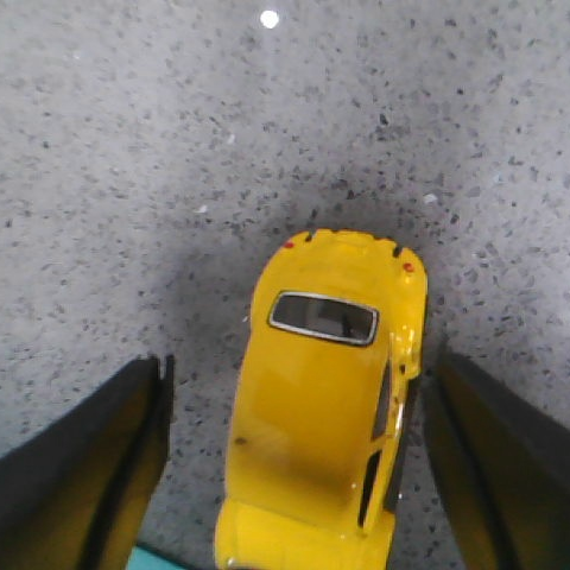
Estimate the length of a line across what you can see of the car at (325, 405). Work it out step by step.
True span ~ 4.0 cm
Endpoints: (237, 391), (407, 419)
Span in the image = sqrt((407 - 237)**2 + (419 - 391)**2) = 172 px
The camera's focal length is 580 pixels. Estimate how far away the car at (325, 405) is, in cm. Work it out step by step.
Depth = focal length * true span / span in the image = 580 * 4.0 / 172 = 13.5 cm
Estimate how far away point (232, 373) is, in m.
0.187
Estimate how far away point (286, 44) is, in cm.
17.7
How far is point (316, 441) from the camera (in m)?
0.123
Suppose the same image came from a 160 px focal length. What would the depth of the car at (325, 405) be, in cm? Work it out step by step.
Depth = focal length * true span / span in the image = 160 * 4.0 / 172 = 3.7 cm
